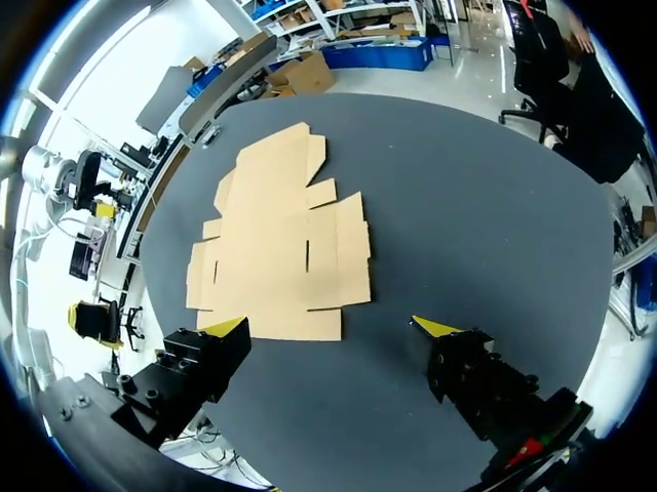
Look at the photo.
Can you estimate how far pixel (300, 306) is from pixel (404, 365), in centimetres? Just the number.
14
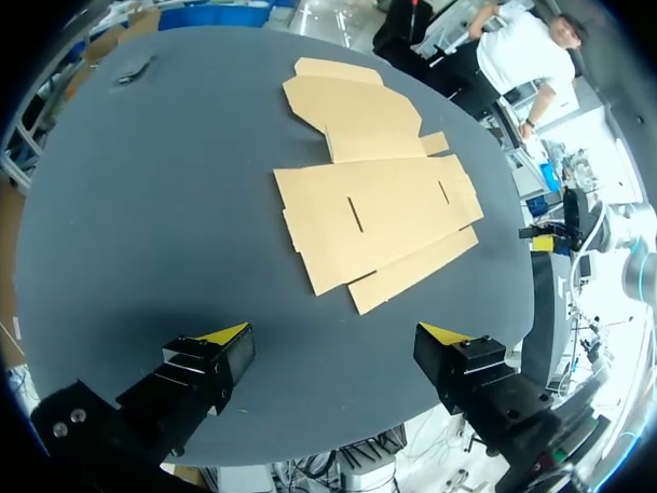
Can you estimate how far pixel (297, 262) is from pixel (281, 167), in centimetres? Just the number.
11
